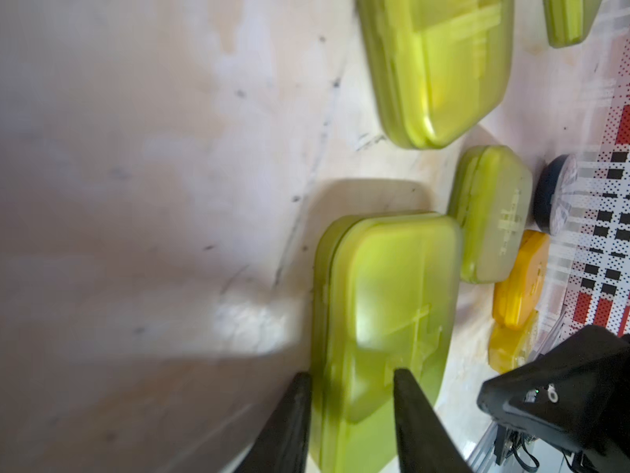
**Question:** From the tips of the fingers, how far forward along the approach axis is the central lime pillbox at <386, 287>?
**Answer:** 0.9 centimetres

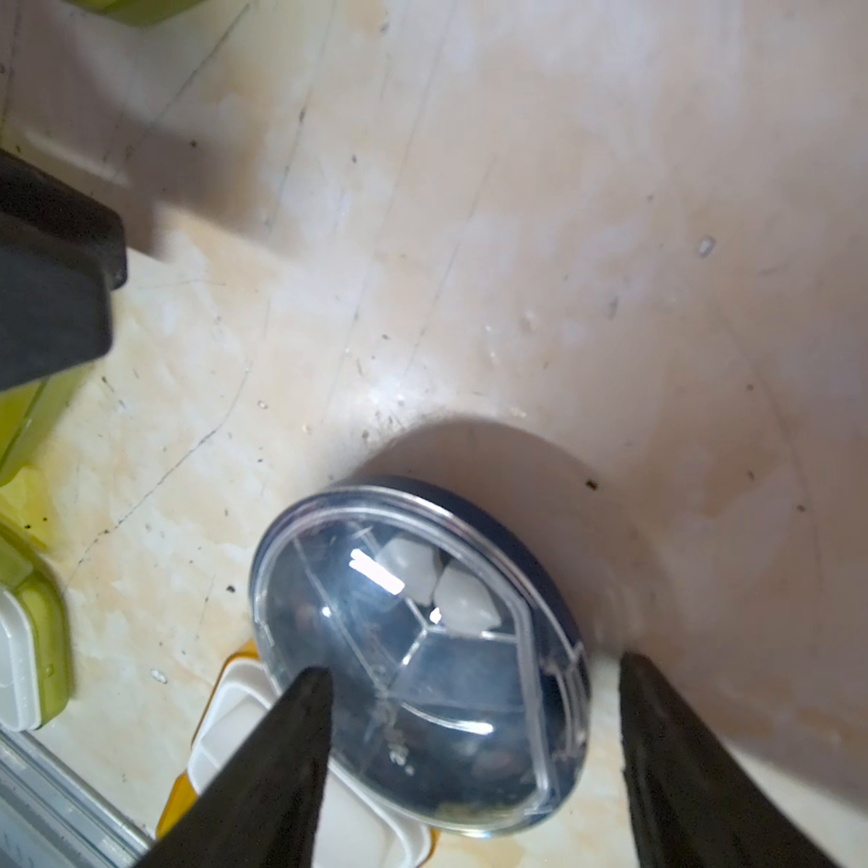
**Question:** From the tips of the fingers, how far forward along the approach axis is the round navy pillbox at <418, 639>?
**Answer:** 0.8 centimetres

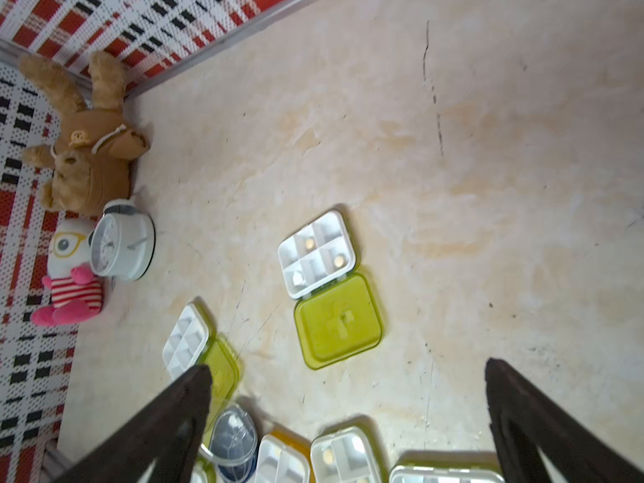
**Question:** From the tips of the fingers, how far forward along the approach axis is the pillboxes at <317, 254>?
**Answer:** 20.4 centimetres

